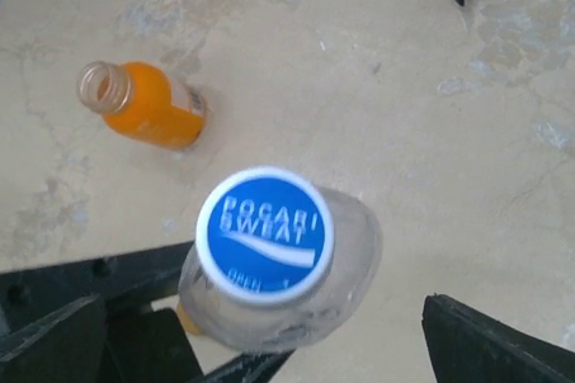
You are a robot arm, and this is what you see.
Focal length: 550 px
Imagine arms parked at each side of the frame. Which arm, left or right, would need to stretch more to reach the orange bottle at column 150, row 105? right
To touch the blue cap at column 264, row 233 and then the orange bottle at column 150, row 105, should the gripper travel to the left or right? left
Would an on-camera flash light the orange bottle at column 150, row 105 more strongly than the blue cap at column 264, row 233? no
